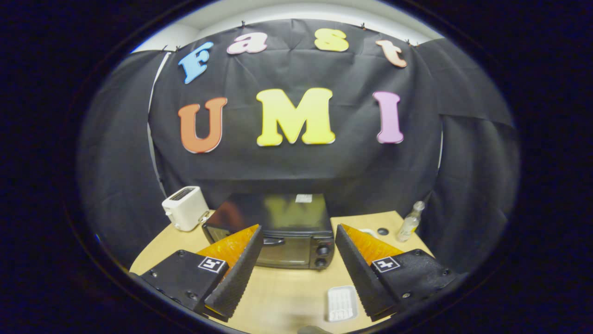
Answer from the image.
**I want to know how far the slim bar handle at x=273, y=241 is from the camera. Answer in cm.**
Estimated at 29.1 centimeters.

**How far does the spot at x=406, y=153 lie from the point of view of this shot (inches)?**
Depth: 25.2 inches.

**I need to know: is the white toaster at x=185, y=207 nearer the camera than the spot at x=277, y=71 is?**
yes

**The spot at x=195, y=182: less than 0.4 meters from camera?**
no

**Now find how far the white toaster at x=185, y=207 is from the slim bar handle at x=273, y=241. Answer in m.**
Straight line: 0.459 meters.

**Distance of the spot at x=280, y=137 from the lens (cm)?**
65.5 centimeters, roughly.

